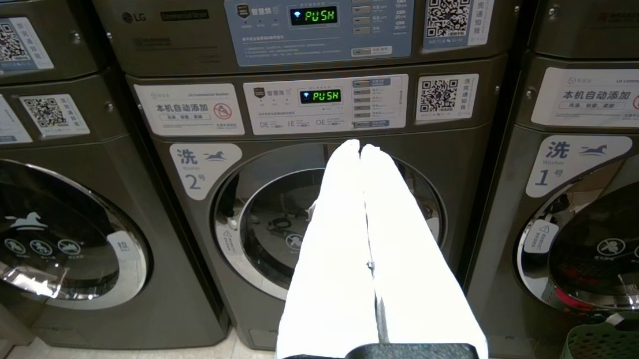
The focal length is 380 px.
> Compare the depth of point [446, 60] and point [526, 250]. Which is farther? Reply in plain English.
Point [526, 250], by depth.
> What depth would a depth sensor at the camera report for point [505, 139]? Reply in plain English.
Around 73.2 cm.
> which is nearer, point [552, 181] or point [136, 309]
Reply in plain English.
Point [552, 181] is the nearer one.
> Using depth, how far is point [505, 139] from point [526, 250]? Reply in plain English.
Roughly 29.1 cm in a straight line.
